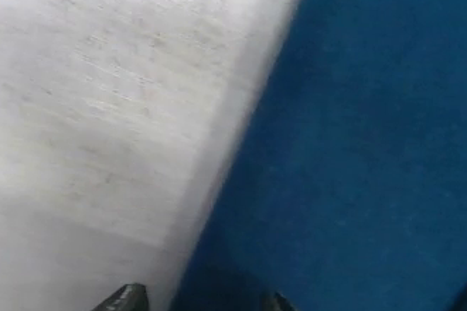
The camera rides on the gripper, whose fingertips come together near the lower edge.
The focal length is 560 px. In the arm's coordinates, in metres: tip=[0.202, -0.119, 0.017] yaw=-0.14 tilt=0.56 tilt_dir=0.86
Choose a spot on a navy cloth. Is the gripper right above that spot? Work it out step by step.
Navy cloth: at (450, 177)
Going straight down, the gripper lands at: (196, 292)
Gap right in the picture: about 0.077 m
Gap up in the picture: about 0.026 m
Picture right, in the arm's axes = (cos(yaw), sin(yaw)) = (cos(-0.14), sin(-0.14)) = (0.990, -0.140)
Picture up, in the arm's axes = (-sin(yaw), cos(yaw)) = (0.140, 0.990)
Move = gap right * picture right + gap up * picture up = 0.077 * (0.990, -0.140) + 0.026 * (0.140, 0.990) = (0.080, 0.015) m
New position = tip + move = (0.202, -0.119) + (0.080, 0.015) = (0.282, -0.104) m
Length of the move = sqrt(0.080^2 + 0.015^2) = 0.081 m
Lined up (within 0.02 m)? 0.081 >= 0.02, so no
